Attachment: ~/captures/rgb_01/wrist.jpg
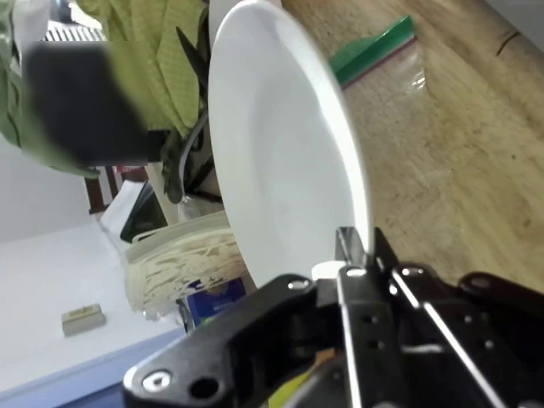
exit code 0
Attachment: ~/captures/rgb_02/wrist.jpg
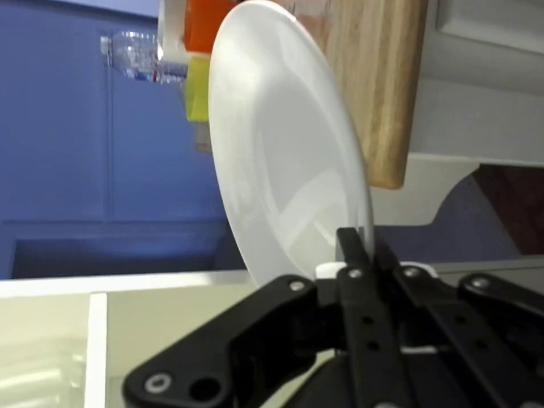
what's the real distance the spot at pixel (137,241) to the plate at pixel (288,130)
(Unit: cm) Around 290.5 centimetres, point to point.
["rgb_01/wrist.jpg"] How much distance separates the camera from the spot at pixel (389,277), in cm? 12.9 centimetres from the camera.
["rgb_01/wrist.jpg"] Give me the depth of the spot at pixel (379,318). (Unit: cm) It's roughly 9.7 centimetres from the lens.
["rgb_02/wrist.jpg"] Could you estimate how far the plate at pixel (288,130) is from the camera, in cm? 21.1 centimetres from the camera.
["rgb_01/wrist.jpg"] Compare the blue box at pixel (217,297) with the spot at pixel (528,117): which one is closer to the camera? The spot at pixel (528,117) sits closer.
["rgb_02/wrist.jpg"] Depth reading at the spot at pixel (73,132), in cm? The depth is 223.1 centimetres.
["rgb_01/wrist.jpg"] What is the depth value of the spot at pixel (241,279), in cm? Roughly 63.9 centimetres.
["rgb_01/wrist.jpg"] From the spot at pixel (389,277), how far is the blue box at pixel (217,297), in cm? Straight line: 50.5 centimetres.
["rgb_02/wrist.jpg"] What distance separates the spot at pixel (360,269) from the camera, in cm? It's about 13.1 centimetres away.
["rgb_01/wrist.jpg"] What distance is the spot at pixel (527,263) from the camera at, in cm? Roughly 21.9 centimetres.
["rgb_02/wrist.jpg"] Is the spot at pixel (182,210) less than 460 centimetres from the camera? Yep
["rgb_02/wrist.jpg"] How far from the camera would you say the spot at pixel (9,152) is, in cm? The spot at pixel (9,152) sits about 223.5 centimetres away.
